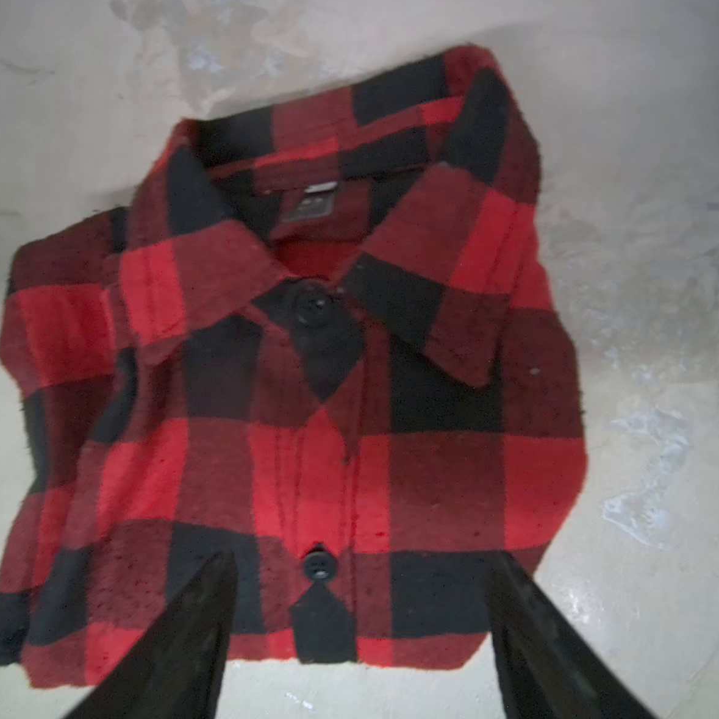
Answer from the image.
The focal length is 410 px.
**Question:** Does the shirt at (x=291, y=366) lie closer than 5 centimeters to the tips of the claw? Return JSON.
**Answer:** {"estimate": false}

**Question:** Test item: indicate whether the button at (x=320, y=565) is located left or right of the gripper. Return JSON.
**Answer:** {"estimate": "left"}

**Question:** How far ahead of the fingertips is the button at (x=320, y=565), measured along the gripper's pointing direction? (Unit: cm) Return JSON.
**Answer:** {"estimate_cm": 3.2}

